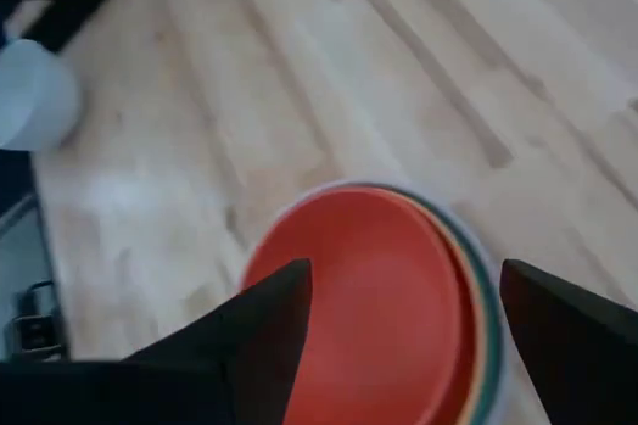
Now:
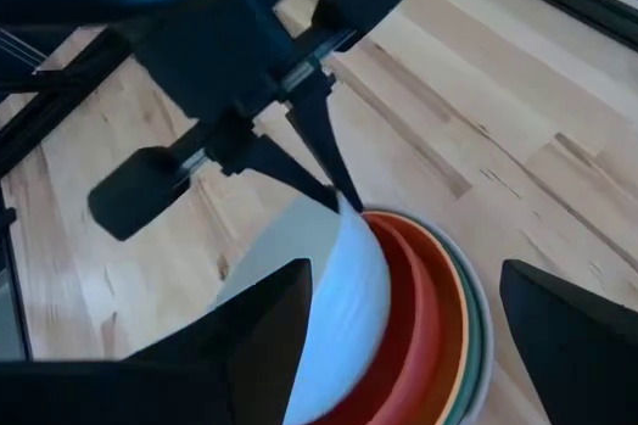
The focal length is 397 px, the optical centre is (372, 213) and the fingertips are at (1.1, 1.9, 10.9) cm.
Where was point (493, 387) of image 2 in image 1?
[511, 397]
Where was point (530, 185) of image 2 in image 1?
[586, 163]
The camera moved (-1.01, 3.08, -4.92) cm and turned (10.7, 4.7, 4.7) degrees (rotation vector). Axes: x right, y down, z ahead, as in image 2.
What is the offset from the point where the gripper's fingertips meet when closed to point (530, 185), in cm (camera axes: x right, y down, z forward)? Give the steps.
Match in image 1: (586, 163)
Lens distortion: small
Without the rotation = (586, 163) rotated by (-10.7, -4.7, -4.7) degrees = (542, 223)
Disparity in y = 223 - 185 = 38 px
Pixels from centre = 223 - 213 = 10 px
Depth = (focal length · move down - pixels from centre · move ahead) / disparity = (397 · 3.08 - 10 · (-4.92)) / 38 = (1222.76 - (-49.2)) / 38 = 1271.96 / 38 = 33.5 cm
Right of the camera = (x - centre x) · depth / focal length = (530 - 372) · 33.5 / 397 = 13.3 cm
Down from the camera = (y - centre y) · depth / focal length = (185 - 213) · 33.5 / 397 = -2.4 cm
Offset = (right, down, depth) - fingertips = (13.3, -2.4, 33.5) - (1.1, 1.9, 10.9) = (12.2, -4.3, 22.6) cm
Between the fingers? no
